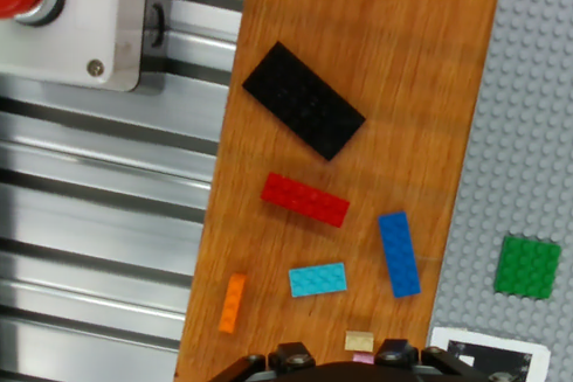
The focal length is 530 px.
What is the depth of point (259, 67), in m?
0.29
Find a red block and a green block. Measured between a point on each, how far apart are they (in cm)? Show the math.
Red block: at (292, 195), depth ≈ 29.2 cm
Green block: at (529, 258), depth ≈ 30.4 cm
Gap in the image plane ≈ 13.9 cm
Depth gap = 30.4 − 29.2 = 1.2 cm
Straight-line distance = √(gap in the image plane² + depth gap²) = √(13.9² + 1.2²) = 14.0 cm
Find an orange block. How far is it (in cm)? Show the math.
Location: (235, 284)
Edges: (225, 332), (238, 275)
Size in the image = √((238 − 225)² + (332 − 275)²) = 58 px
Physical size ≈ 3.4 cm
Depth = focal length × physical size / size in the image = 530 × 3.4 / 58 = 31.1 cm
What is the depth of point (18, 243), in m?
0.30
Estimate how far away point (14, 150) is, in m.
0.30
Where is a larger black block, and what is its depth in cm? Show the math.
Location: (285, 85)
Edges: (259, 63), (347, 140)
Size in the image = √((347 − 259)² + (140 − 63)²) = 117 px
Physical size ≈ 6.3 cm
Depth = focal length × physical size / size in the image = 530 × 6.3 / 117 = 28.5 cm
